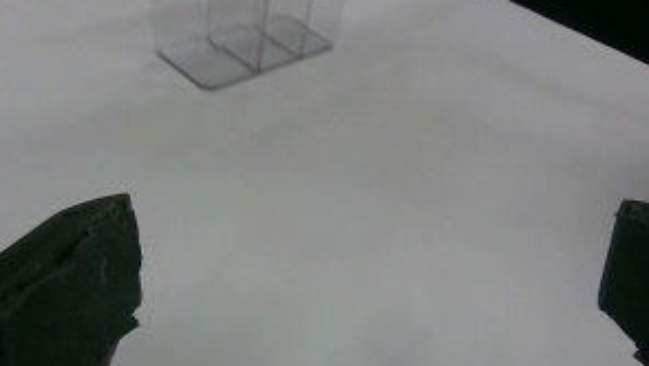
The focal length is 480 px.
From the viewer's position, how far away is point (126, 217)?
7.7 centimetres

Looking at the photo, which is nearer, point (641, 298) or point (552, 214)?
point (641, 298)

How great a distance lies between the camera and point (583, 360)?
0.214 meters

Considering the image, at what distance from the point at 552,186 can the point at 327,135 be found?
0.149m

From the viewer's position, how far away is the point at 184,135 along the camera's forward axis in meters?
0.270

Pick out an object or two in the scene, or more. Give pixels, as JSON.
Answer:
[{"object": "clear box", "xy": [250, 1]}]

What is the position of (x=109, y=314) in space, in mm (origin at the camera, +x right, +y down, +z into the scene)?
(-33, 20, 73)

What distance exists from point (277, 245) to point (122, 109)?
0.128 metres

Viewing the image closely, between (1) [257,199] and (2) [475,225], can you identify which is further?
(2) [475,225]

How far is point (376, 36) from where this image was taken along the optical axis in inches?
16.37

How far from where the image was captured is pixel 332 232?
9.43 inches

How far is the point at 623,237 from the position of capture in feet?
0.271

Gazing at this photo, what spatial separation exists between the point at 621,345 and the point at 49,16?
398mm

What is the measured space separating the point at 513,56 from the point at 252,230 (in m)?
0.331

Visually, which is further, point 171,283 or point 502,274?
point 502,274

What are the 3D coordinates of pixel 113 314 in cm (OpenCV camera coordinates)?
(-3.3, 2.1, 7.4)

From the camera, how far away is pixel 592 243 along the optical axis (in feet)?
0.902

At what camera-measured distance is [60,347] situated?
0.061m
